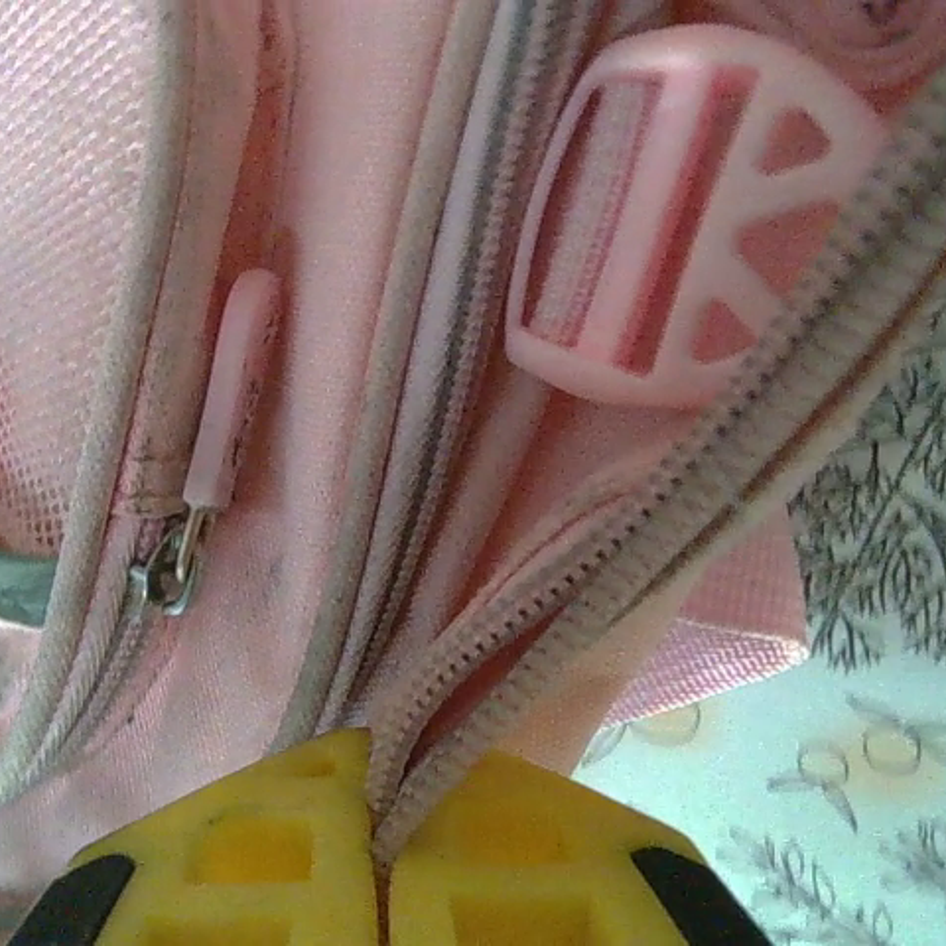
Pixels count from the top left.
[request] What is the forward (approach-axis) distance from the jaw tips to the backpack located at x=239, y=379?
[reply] 24 millimetres
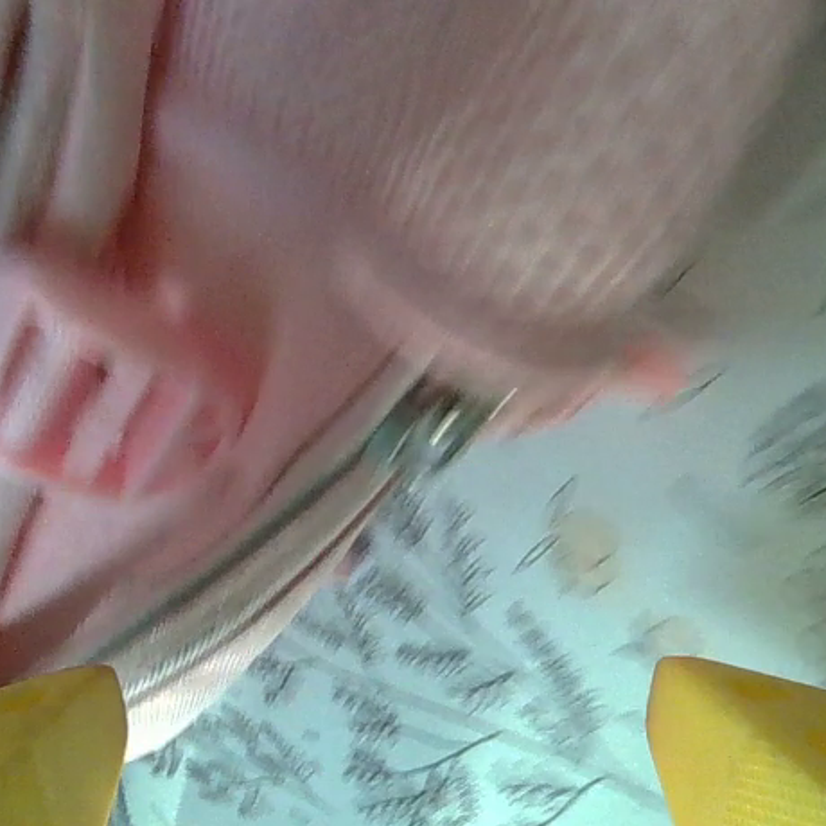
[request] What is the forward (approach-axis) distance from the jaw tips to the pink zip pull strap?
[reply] 19 millimetres
